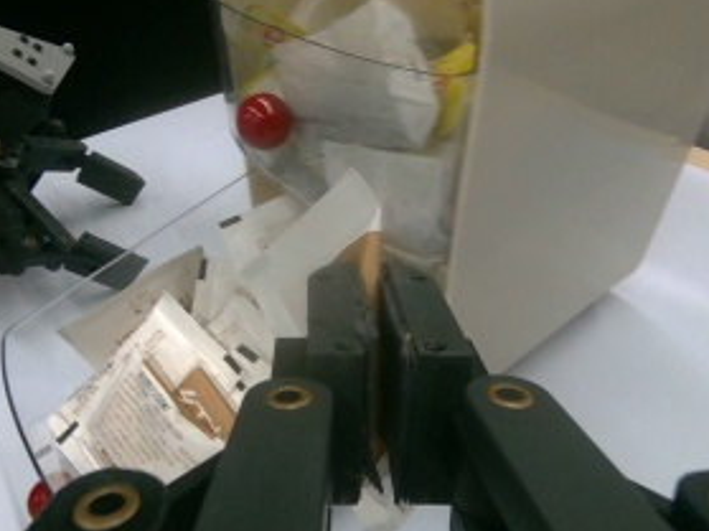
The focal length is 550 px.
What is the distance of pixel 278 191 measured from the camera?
25.3 cm

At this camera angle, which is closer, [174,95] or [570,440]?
[570,440]

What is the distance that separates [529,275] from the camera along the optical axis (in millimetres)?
207

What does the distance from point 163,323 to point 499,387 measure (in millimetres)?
162

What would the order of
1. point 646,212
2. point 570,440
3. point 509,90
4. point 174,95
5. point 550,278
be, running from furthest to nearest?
point 174,95 > point 646,212 > point 550,278 > point 509,90 > point 570,440

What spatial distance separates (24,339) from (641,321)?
289mm

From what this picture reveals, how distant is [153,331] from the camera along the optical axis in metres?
0.207

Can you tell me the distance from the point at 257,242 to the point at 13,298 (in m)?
0.166

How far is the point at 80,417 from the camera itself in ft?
0.616

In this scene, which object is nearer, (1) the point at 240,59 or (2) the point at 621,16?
(2) the point at 621,16

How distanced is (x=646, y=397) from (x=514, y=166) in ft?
0.518

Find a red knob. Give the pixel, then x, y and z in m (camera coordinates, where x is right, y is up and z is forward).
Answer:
(265, 120), at (-0.027, 0.043, 0.164)

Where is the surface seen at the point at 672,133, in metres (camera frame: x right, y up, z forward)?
(0.124, 0.052, 0.225)

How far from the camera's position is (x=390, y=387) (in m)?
0.087

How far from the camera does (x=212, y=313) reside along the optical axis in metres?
0.226

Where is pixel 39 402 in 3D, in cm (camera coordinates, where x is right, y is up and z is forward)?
(-11.4, -5.0, 19.0)

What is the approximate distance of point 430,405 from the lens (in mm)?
79

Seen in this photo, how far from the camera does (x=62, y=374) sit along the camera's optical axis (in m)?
0.212

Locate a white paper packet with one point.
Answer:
[316,250]
